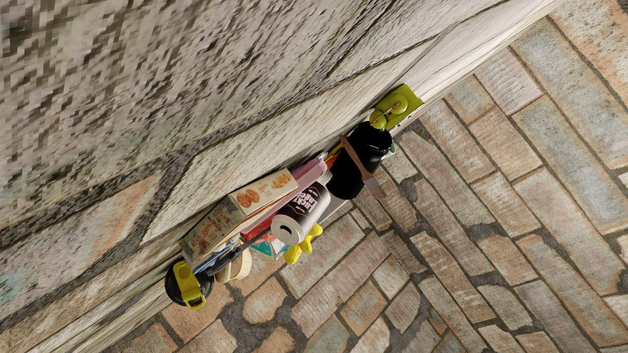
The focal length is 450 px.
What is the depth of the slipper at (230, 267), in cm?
100.2
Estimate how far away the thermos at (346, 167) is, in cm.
95.5
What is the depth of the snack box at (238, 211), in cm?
68.5
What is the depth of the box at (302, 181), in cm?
86.8
